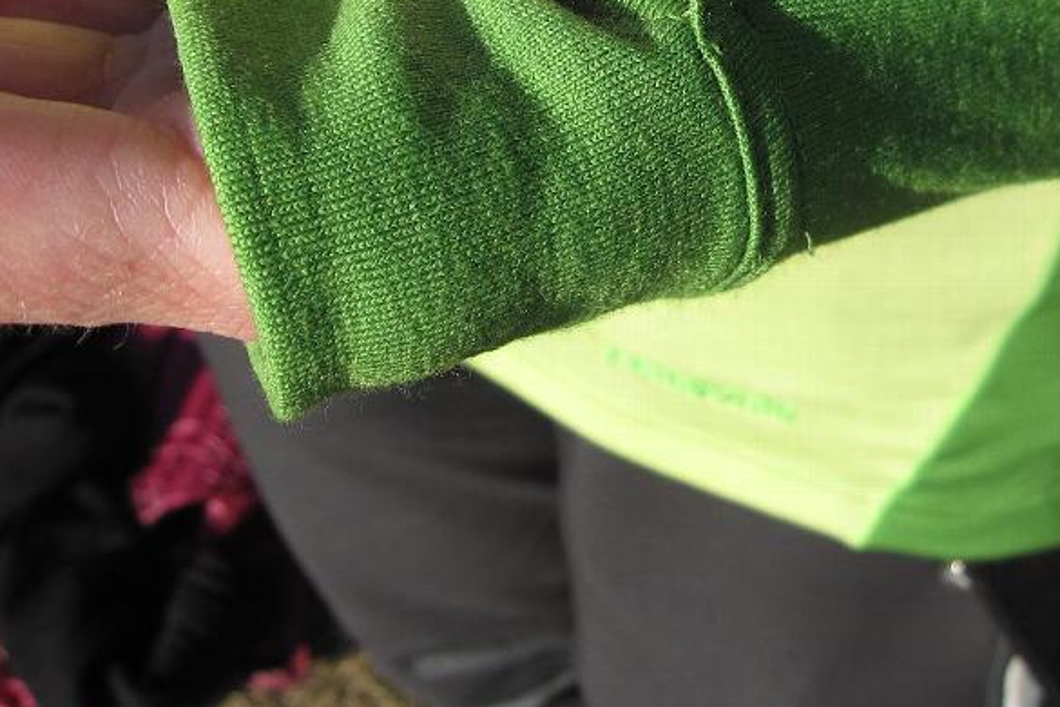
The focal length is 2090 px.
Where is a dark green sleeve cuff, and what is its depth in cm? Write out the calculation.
Position in the image: (444, 149)
Endpoints: (192, 95), (765, 216)
Apparent span = √((765 − 192)² + (216 − 95)²) = 586 px
Physical span ≈ 5.6 cm
Distance = focal length × physical span ÷ apparent span = 2090 × 5.6 ÷ 586 = 20.0 cm
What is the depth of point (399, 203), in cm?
19.4
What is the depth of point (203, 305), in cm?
20.4
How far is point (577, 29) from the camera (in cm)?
20.4
